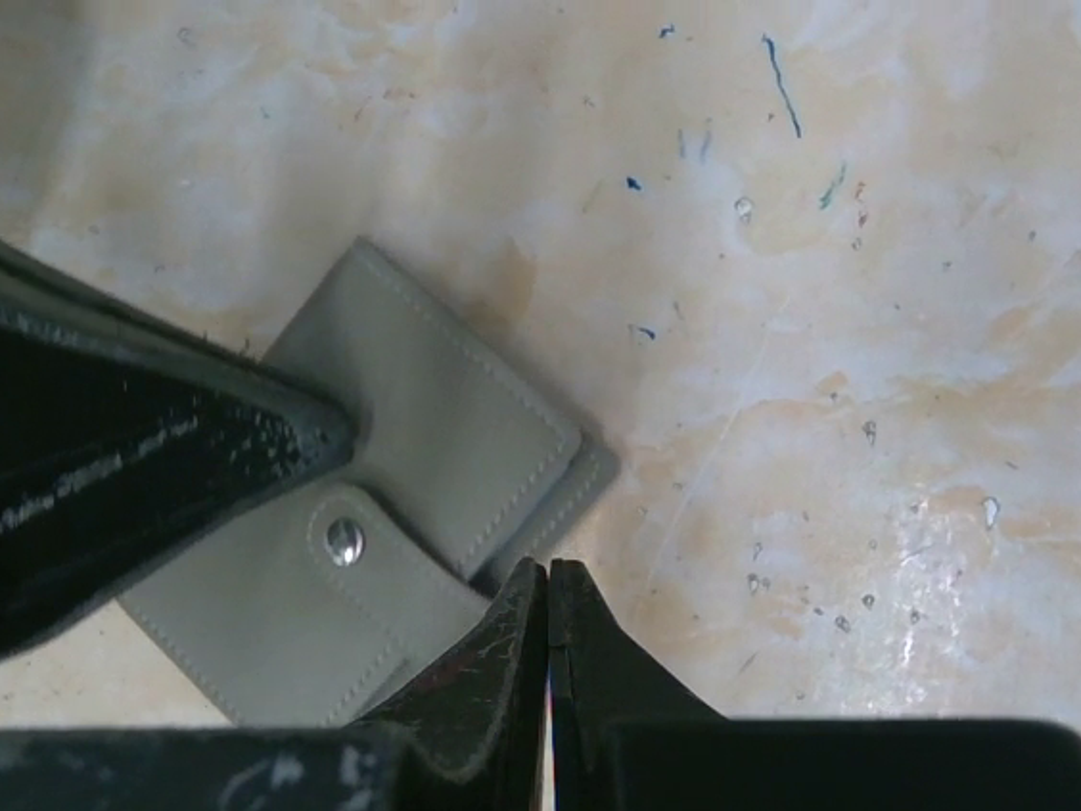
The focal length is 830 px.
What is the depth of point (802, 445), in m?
0.183
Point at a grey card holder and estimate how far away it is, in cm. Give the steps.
Position in the image: (319, 599)
Edge pixels: (199, 685), (491, 352)
Size in pixels = sqrt((491 - 199)^2 + (685 - 352)^2) = 443 px
Actual size ≈ 10.9 cm
Depth = focal length * actual size / size in pixels = 830 * 10.9 / 443 = 20.4 cm
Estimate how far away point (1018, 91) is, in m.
0.175
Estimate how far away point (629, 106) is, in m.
0.190
